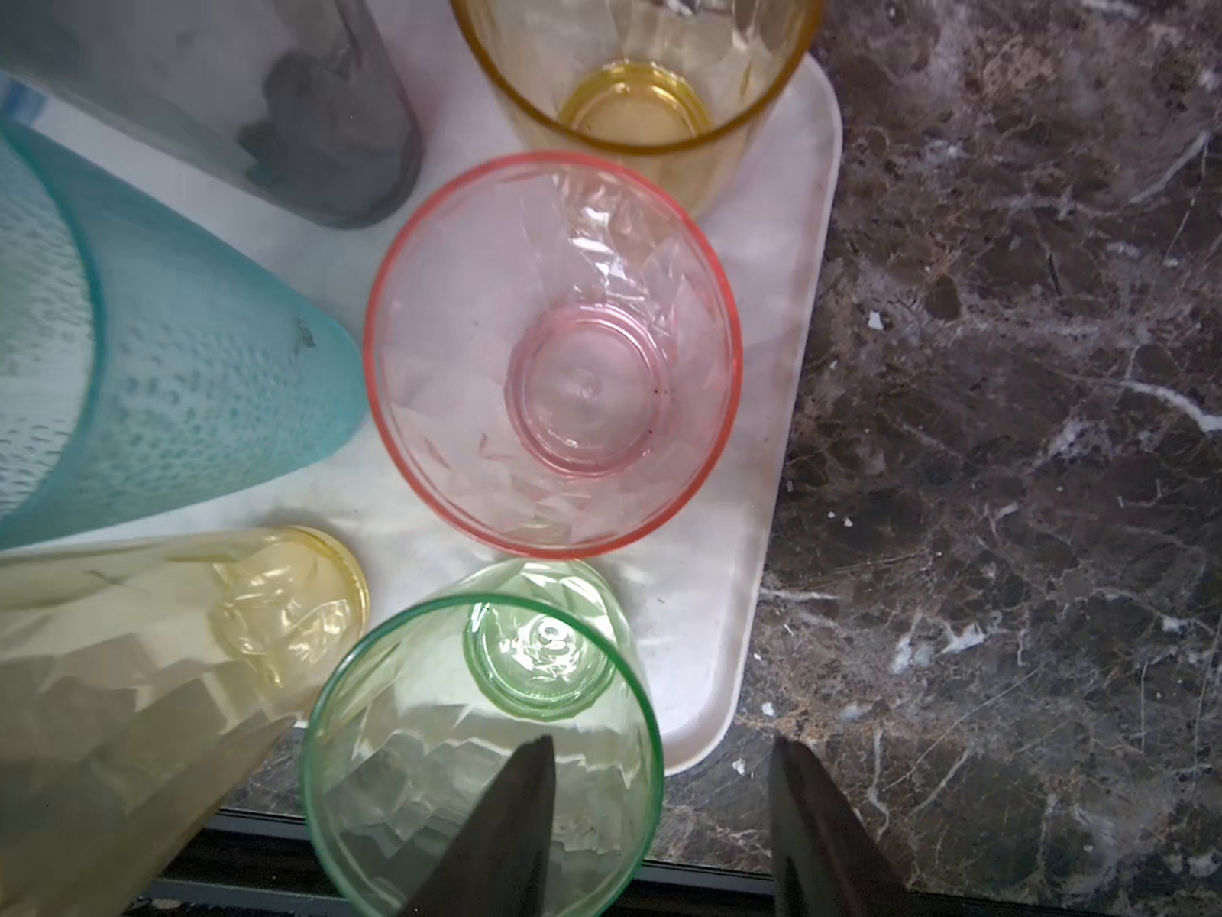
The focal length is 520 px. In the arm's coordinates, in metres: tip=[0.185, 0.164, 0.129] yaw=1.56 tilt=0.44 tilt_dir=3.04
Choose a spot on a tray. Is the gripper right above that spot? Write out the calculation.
Tray: pixel (687, 578)
Spot straight below the gripper: (648, 595)
Offset right in the image ≈ 0.016 m
Offset up in the image ≈ 0.007 m
Image right, in the arm's axes = (cos(yaw), sin(yaw)) = (cos(1.56), sin(1.56)) = (0.011, 1.000)
Image up, in the arm's axes = (-sin(yaw), cos(yaw)) = (-1.000, 0.011)
Move = offset right * image right + offset up * image up = 0.016 * (0.011, 1.000) + 0.007 * (-1.000, 0.011) = (-0.007, 0.016) m
Goal = tip + move = (0.185, 0.164) + (-0.007, 0.016) = (0.178, 0.180) m
Distance to move = sqrt((-0.007)^2 + 0.016^2) = 0.017 m
Lined up (within 0.02 m)? 0.017 < 0.02, so yes
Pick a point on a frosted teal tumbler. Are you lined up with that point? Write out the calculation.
Frosted teal tumbler: pixel (142, 380)
Spot straight below the gripper: (648, 595)
Offset right in the image ≈ -0.096 m
Offset up in the image ≈ 0.065 m
Image right, in the arm's axes = (cos(yaw), sin(yaw)) = (cos(1.56), sin(1.56)) = (0.011, 1.000)
Image up, in the arm's axes = (-sin(yaw), cos(yaw)) = (-1.000, 0.011)
Move = offset right * image right + offset up * image up = -0.096 * (0.011, 1.000) + 0.065 * (-1.000, 0.011) = (-0.066, -0.095) m
Goal = tip + move = (0.185, 0.164) + (-0.066, -0.095) = (0.119, 0.069) m
Distance to move = sqrt((-0.066)^2 + (-0.095)^2) = 0.116 m
Lined up (within 0.02 m)? 0.116 >= 0.02, so no
